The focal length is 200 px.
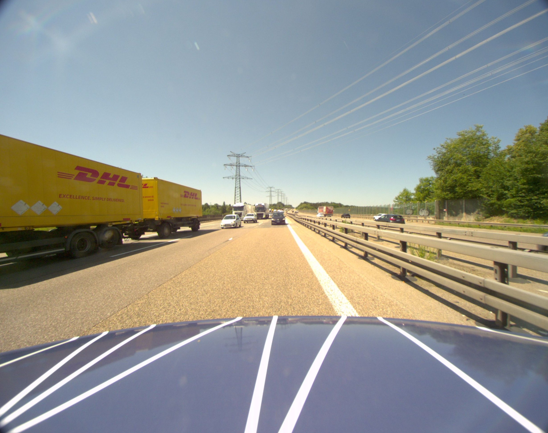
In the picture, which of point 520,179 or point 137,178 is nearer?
point 137,178

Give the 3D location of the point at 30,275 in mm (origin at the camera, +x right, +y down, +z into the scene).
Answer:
(-7452, 1786, 6302)

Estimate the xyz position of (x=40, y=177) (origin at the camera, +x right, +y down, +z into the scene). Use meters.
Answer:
(-7.61, -1.27, 6.66)

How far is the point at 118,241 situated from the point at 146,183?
4512 millimetres

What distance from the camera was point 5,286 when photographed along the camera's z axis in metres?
5.26

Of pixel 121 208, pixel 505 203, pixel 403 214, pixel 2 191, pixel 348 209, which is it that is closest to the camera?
pixel 2 191

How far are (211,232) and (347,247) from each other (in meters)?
13.6

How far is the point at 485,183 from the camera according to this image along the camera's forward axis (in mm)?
26734

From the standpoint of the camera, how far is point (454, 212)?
30.7 metres

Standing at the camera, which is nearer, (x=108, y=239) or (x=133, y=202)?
(x=108, y=239)

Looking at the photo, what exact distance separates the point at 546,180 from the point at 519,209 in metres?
3.83

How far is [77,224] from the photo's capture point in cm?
784

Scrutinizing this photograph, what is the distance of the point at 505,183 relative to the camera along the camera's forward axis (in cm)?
2511

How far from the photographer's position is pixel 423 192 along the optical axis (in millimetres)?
38846

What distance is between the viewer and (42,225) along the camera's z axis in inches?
263

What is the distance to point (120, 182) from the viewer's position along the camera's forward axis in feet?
32.8

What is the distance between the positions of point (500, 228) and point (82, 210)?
112 ft

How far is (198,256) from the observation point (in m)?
8.24

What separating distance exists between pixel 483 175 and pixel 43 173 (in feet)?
133

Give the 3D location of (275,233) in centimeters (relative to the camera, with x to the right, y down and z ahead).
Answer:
(11, 134, 1616)

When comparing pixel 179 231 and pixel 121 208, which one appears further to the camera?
pixel 179 231

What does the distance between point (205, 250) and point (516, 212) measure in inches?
1343

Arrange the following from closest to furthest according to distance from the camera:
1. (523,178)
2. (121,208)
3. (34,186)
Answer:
(34,186)
(121,208)
(523,178)
